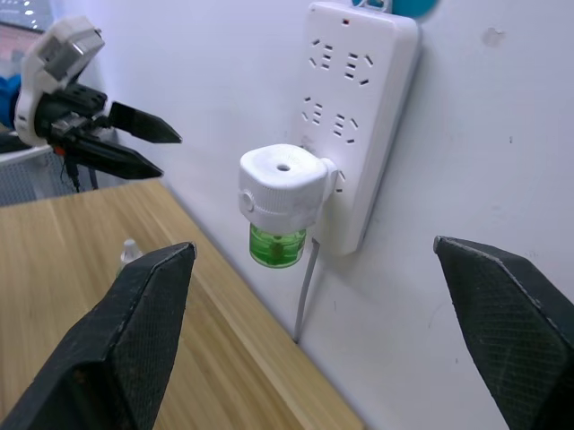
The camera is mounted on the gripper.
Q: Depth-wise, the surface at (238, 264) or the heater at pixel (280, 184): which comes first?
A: the heater at pixel (280, 184)
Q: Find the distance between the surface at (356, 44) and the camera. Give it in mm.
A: ~194 millimetres
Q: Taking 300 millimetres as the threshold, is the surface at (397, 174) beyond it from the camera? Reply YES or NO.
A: NO
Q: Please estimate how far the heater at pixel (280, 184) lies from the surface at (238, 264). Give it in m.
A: ~0.357 metres
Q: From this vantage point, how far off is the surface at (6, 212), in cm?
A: ~57.2 centimetres
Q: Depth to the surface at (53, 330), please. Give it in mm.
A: ~404 millimetres
